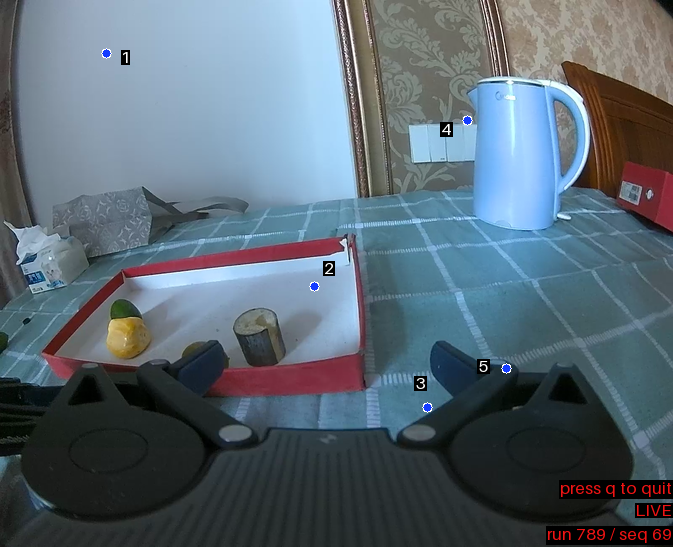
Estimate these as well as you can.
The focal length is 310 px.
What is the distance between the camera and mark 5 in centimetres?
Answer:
8.0
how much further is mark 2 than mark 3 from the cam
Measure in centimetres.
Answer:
15.1
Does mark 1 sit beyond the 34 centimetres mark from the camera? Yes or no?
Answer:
yes
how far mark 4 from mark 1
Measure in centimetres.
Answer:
107.5
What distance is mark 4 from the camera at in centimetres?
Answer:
63.4
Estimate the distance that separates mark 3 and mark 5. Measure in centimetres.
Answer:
11.8
